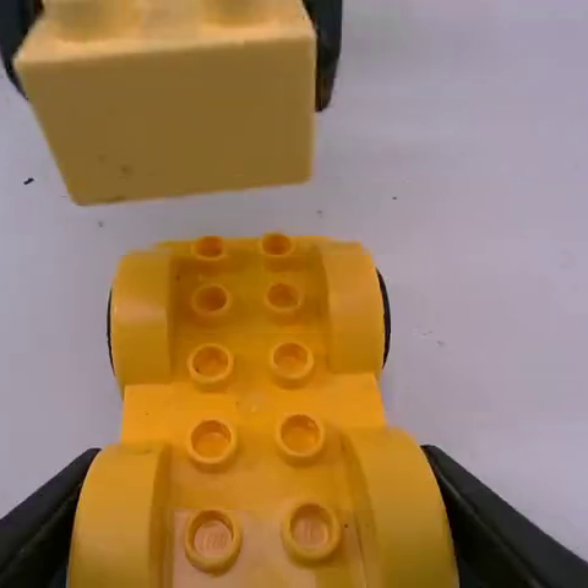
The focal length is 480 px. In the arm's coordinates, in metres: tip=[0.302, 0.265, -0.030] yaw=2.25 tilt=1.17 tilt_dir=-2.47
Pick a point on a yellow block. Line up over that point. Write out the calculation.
Yellow block: at (158, 97)
Going straight down, the gripper lands at: (268, 475)
Offset right in the picture ≈ -0.014 m
Offset up in the picture ≈ 0.016 m
Picture right, in the arm's axes = (cos(yaw), sin(yaw)) = (cos(2.25), sin(2.25)) = (-0.628, 0.778)
Picture up, in the arm's axes = (-sin(yaw), cos(yaw)) = (-0.778, -0.628)
Move = offset right * picture right + offset up * picture up = -0.014 * (-0.628, 0.778) + 0.016 * (-0.778, -0.628) = (-0.004, -0.021) m
Target = tip + move = (0.302, 0.265) + (-0.004, -0.021) = (0.298, 0.244) m
Distance to move = sqrt((-0.004)^2 + (-0.021)^2) = 0.021 m
Lined up before moving (within 0.02 m)? 0.021 >= 0.02, so no
